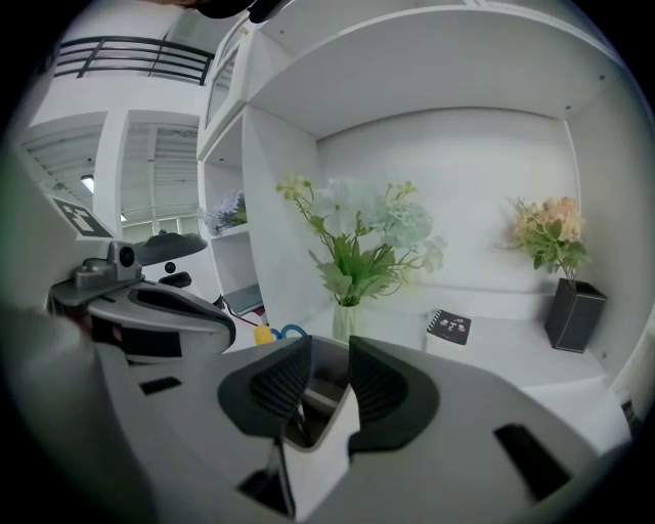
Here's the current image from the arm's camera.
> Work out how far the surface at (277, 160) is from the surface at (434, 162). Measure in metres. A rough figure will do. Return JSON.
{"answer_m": 0.35}
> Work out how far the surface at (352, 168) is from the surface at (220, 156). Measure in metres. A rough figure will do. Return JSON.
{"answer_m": 0.39}
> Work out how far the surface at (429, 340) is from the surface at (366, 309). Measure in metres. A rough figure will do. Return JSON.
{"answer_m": 0.20}
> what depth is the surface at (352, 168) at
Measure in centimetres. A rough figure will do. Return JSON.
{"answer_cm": 38}
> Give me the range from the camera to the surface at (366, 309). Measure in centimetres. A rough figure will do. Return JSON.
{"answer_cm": 42}
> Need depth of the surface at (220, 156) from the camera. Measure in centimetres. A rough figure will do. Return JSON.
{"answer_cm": 34}
